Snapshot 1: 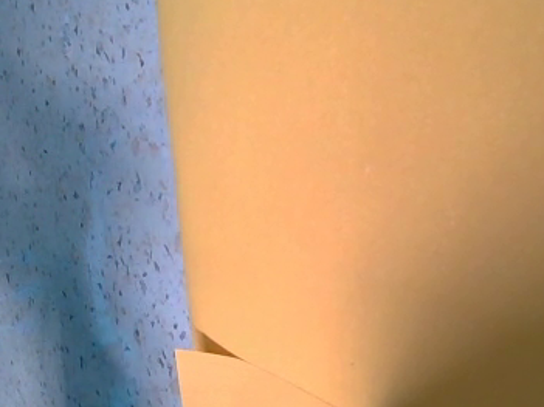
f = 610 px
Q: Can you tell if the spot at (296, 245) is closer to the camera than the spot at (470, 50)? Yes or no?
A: No
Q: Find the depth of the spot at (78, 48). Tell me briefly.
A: 16.6 centimetres or so.
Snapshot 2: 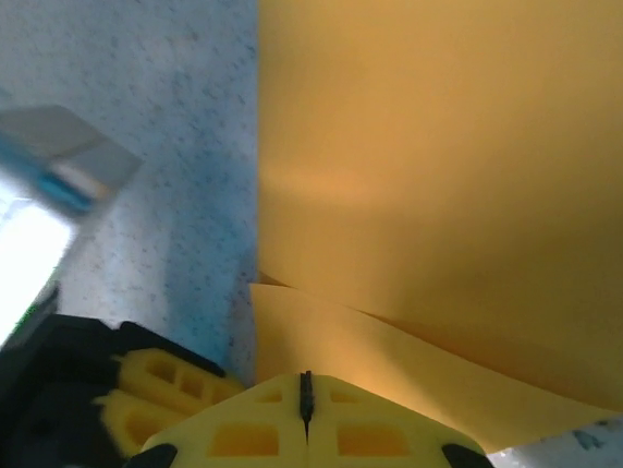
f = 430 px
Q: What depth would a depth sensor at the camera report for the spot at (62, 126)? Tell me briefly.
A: About 8.8 centimetres.
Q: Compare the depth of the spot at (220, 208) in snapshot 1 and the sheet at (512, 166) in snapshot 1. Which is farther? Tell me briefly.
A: It's the spot at (220, 208) in snapshot 1.
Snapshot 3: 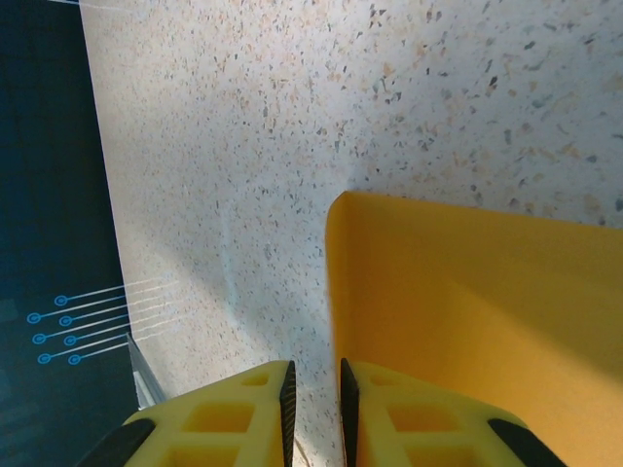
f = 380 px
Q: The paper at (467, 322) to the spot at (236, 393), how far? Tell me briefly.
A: Looks like 7.3 centimetres.
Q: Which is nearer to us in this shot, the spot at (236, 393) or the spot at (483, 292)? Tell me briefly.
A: the spot at (236, 393)
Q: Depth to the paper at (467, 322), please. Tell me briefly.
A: Depth: 11.3 centimetres.
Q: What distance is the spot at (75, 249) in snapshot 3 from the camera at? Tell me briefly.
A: The depth is 59.2 centimetres.
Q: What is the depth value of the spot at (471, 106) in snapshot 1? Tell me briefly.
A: Close to 7.1 centimetres.
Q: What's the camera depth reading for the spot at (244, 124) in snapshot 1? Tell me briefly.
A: It's roughly 10.9 centimetres from the lens.
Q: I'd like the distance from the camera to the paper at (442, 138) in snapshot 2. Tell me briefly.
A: Its depth is about 9.6 centimetres.
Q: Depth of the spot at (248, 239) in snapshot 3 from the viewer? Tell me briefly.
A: Estimated at 22.2 centimetres.
